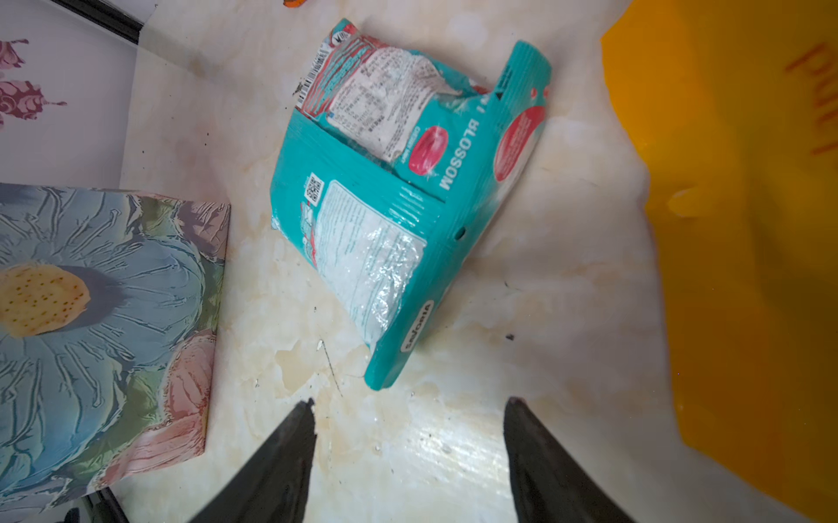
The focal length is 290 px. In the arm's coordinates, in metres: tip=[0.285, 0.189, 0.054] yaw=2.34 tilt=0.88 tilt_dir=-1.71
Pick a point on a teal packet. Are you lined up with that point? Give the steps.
Teal packet: at (406, 151)
Where the gripper would land if lowered vertically: (462, 386)
Error right in the picture ≈ -0.001 m
Error up in the picture ≈ 0.088 m
Picture right, in the arm's axes = (cos(yaw), sin(yaw)) = (cos(2.34), sin(2.34)) = (-0.696, 0.718)
Picture up, in the arm's axes = (-sin(yaw), cos(yaw)) = (-0.718, -0.696)
Move = error right · picture right + error up · picture up = -0.001 · (-0.696, 0.718) + 0.088 · (-0.718, -0.696) = (-0.062, -0.062) m
Goal = tip + move = (0.285, 0.189) + (-0.062, -0.062) = (0.223, 0.127) m
Length of the move = √((-0.062)² + (-0.062)²) = 0.088 m
Lined up (within 0.02 m)? 0.088 ≥ 0.02, so no
